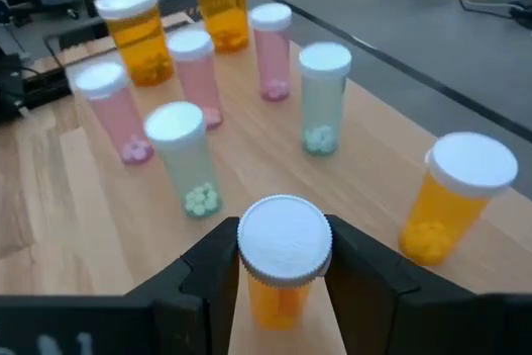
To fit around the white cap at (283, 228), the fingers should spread 0.025 m.
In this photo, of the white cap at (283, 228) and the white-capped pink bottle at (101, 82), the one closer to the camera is the white cap.
